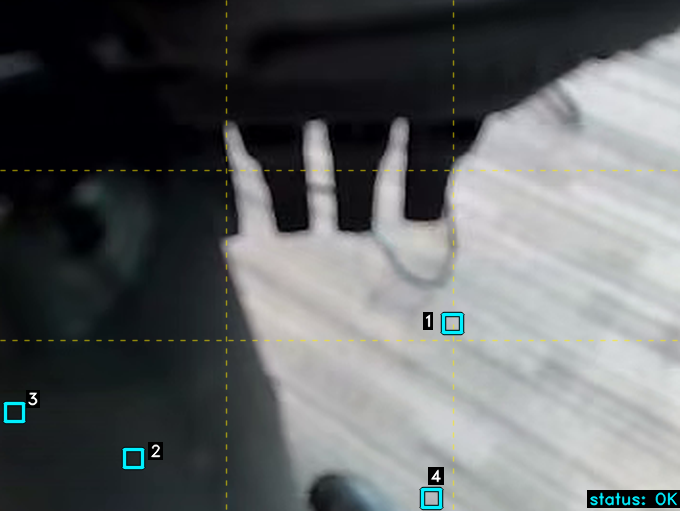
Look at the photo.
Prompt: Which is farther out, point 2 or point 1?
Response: Point 1.

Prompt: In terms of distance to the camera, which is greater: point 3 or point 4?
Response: Point 4.

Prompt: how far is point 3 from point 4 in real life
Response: 20.9 inches.

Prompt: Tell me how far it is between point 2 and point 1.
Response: 20.9 inches.

